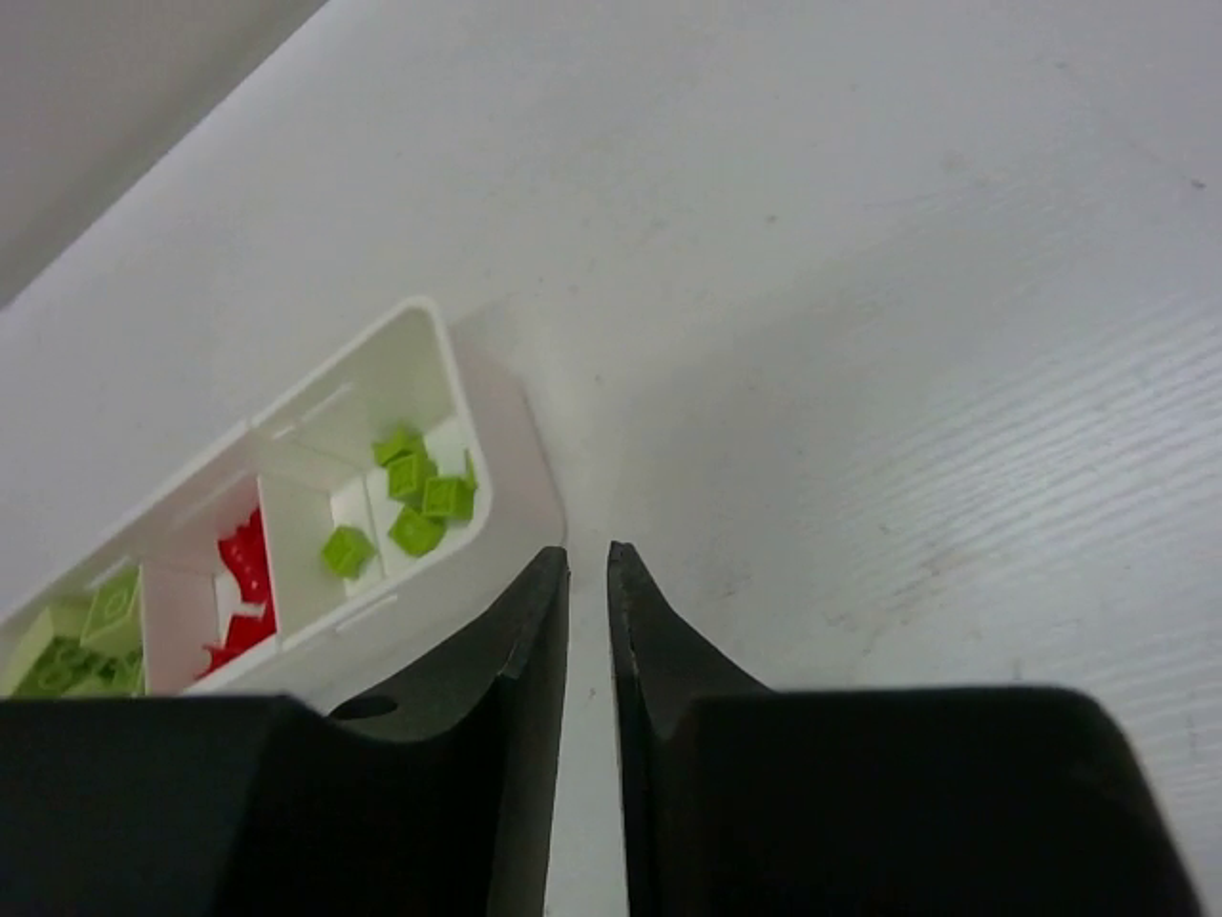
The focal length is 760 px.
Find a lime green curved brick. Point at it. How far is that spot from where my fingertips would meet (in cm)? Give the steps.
Where the fingertips would meet: at (588, 561), depth ≈ 14.9 cm
Lime green curved brick: at (111, 625), depth ≈ 33.5 cm
Forward = object depth − fingertip depth = 33.5 − 14.9 = 18.6 cm
Right of the fingertips ≈ -22.1 cm
Down from the fingertips ≈ 5.3 cm
Total distance = √(forward² + right² + down²) = √(18.6² + (-22.1)² + 5.3²) = 29.4 cm
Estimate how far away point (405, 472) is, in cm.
31.4
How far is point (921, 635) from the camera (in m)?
0.216
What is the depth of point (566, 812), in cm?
25.8
